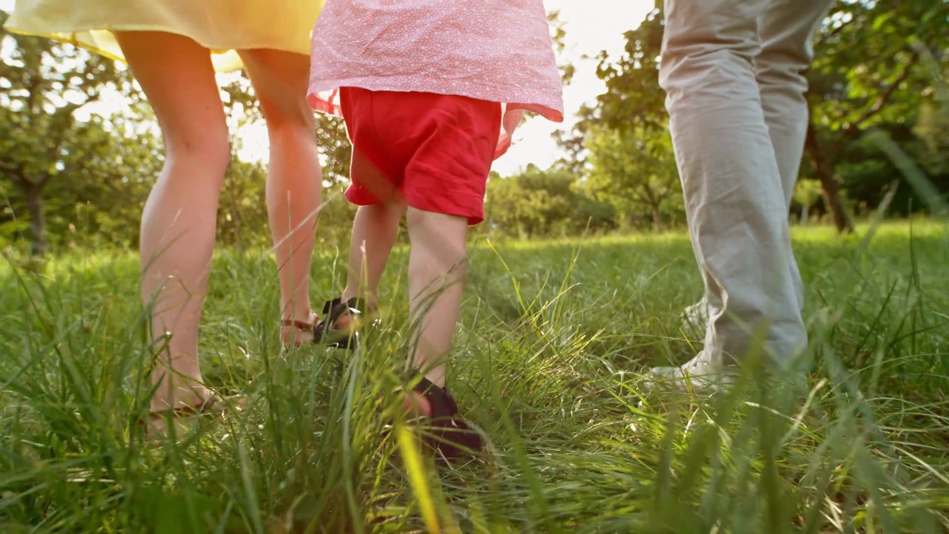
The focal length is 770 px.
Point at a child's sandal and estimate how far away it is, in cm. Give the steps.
Pixel: (447, 424)
Edge pixels: (421, 377), (465, 456)
Apparent size = √((465 − 421)² + (456 − 377)²) = 90 px
True size ≈ 12.8 cm
Depth = focal length × true size ÷ apparent size = 770 × 12.8 ÷ 90 = 109.5 cm
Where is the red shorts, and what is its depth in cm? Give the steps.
Pixel: (421, 148)
Edge pixels: (347, 129), (490, 165)
Apparent size = √((490 − 347)² + (165 − 129)²) = 147 px
True size ≈ 25.1 cm
Depth = focal length × true size ÷ apparent size = 770 × 25.1 ÷ 147 = 131.5 cm
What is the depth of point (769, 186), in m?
1.405
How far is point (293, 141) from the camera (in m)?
1.747
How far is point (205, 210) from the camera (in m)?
1.402
